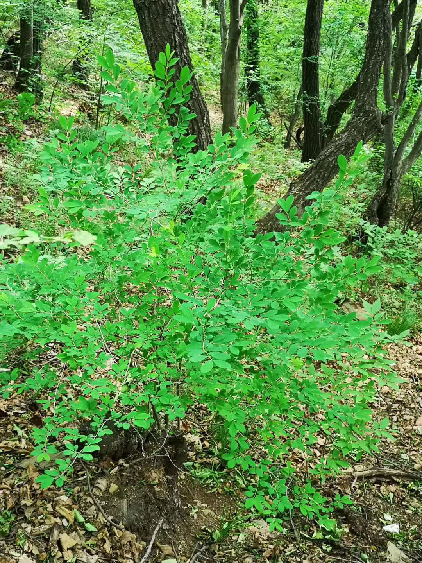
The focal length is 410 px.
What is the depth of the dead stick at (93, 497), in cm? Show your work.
Opposite edges: (80, 460), (123, 531)
True size ≈ 46.6 cm
Size in pixels = sqrt((123 - 80)^2 + (531 - 460)^2) = 83 px
Depth = focal length * true size / size in pixels = 410 * 46.6 / 83 = 230.2 cm
